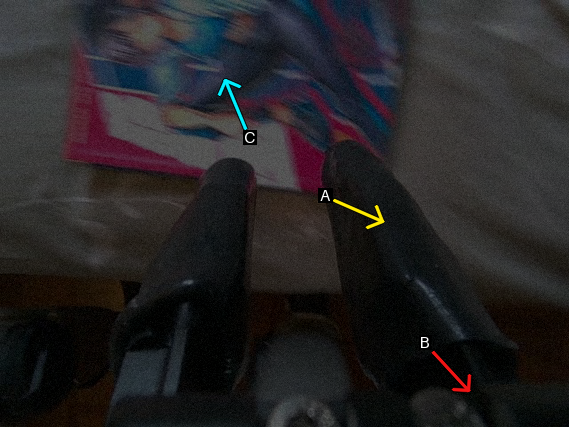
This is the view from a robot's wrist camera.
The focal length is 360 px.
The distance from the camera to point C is 0.225 m.
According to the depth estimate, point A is 0.064 m from the camera.
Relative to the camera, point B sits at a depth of 0.061 m.
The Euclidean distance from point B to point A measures 0.033 m.
